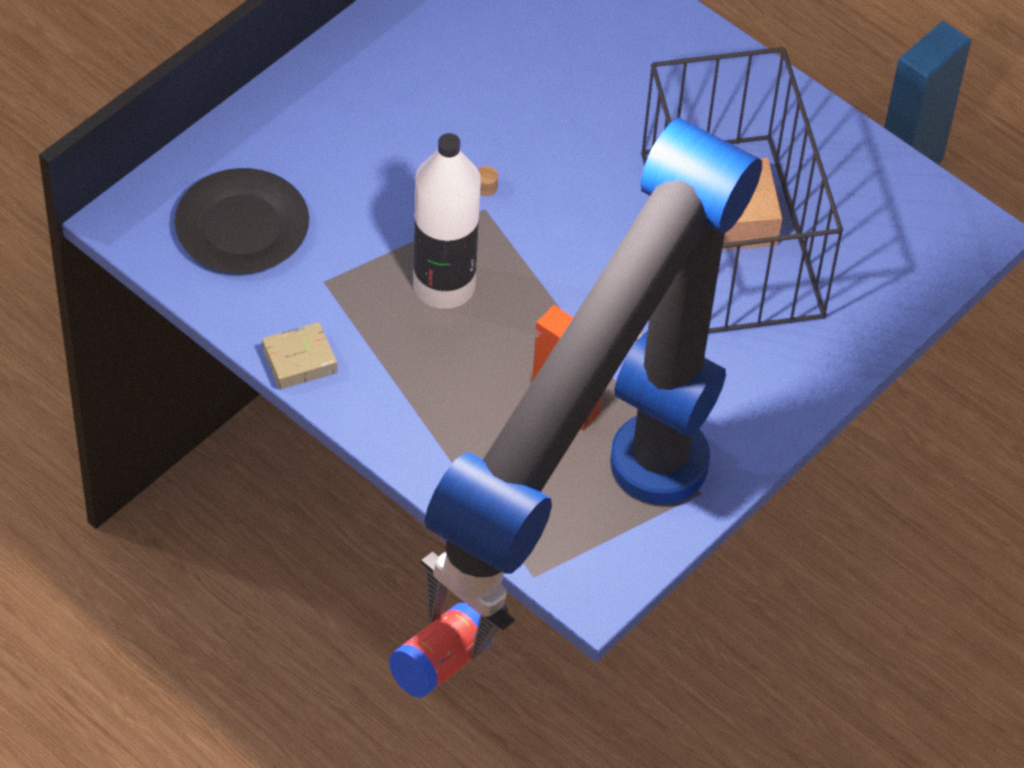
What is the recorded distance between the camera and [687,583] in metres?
5.03

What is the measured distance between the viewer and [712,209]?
3.67 meters

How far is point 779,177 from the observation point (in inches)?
177.39

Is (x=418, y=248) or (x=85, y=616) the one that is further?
(x=85, y=616)

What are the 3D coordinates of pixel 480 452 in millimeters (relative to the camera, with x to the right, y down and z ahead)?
(-43, 93, 4212)

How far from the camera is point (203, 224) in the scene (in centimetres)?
441.7

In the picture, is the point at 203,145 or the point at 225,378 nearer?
the point at 203,145

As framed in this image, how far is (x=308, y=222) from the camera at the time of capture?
4.41 meters

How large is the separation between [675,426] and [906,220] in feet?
2.10

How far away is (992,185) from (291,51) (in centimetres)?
151.1

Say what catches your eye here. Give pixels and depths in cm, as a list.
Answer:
- cylinder (488, 180): 445.3 cm

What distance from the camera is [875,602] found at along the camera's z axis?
5.03 m

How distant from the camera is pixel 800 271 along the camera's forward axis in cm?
426.3

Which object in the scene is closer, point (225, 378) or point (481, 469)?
point (481, 469)

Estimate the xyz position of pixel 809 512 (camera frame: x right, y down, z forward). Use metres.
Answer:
(0.491, 0.212, 5.122)

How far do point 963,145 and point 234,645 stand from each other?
1.65 metres

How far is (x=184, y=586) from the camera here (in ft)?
16.38

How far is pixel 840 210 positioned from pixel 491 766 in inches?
41.05
